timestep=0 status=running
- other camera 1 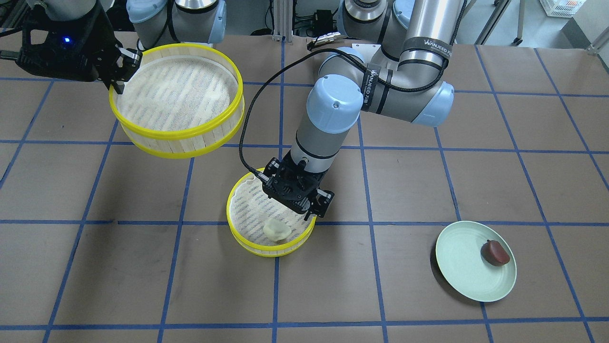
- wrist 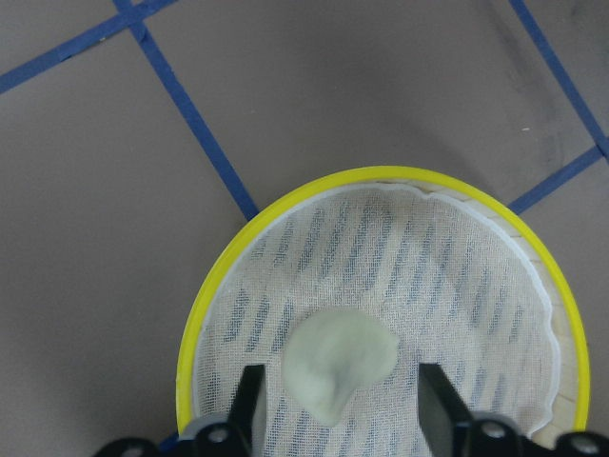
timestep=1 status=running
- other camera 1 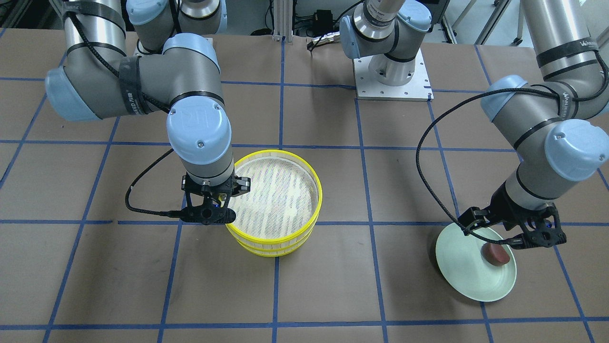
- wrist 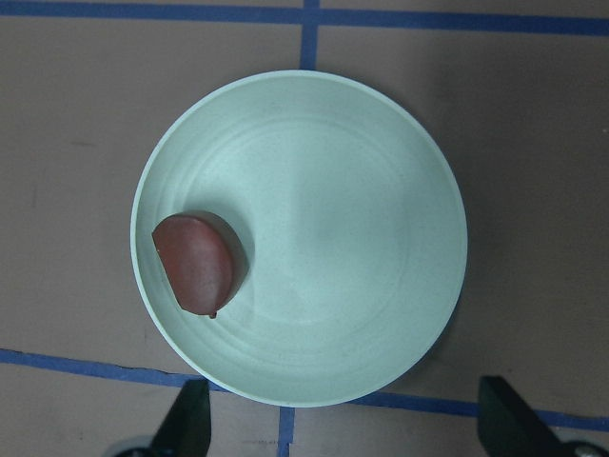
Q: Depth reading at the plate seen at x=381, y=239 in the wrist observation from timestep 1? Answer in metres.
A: 0.275 meters
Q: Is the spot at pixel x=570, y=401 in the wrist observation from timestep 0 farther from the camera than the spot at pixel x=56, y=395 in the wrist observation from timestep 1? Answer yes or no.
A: no
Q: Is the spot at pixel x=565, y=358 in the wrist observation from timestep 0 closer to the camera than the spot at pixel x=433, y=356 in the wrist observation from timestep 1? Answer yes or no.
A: yes
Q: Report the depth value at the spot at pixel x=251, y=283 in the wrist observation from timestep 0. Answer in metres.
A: 0.243 meters
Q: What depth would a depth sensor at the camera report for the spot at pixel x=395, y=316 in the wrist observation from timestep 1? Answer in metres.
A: 0.275 meters
